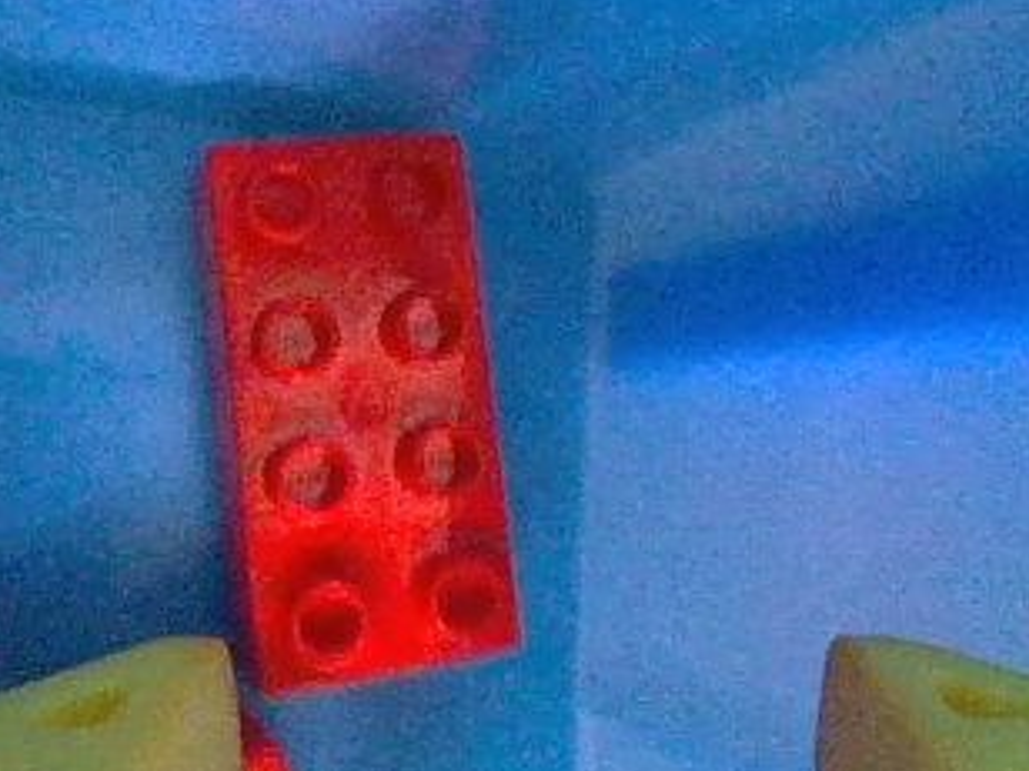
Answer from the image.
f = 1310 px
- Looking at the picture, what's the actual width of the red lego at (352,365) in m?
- Something like 0.032 m.
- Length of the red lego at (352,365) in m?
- 0.063 m.
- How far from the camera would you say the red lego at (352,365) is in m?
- About 0.157 m.
